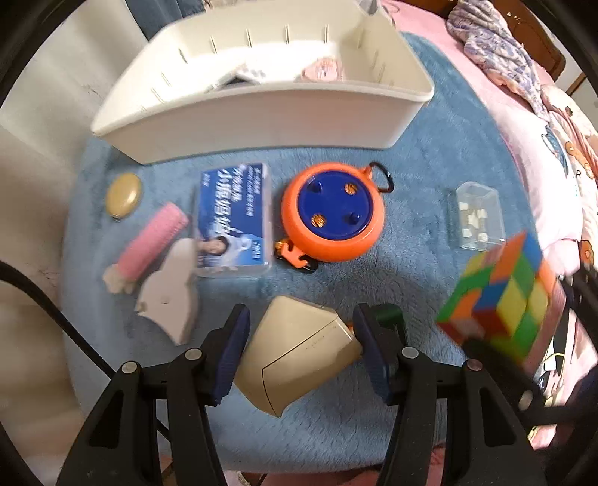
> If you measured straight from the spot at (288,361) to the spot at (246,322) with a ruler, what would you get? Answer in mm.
29
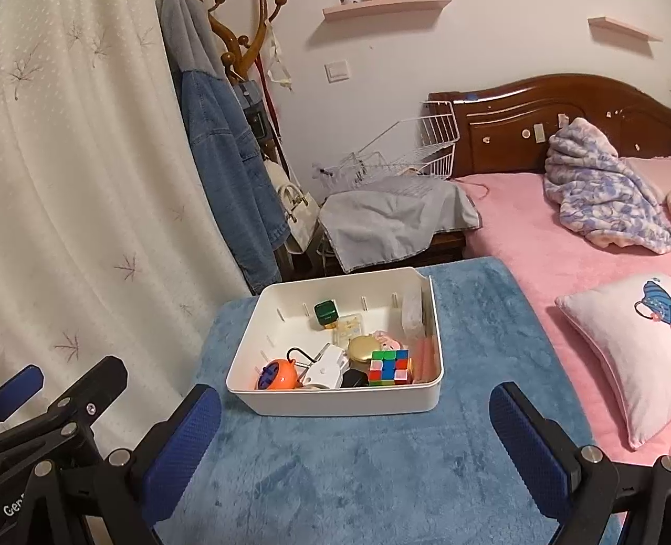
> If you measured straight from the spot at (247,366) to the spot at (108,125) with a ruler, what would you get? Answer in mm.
548
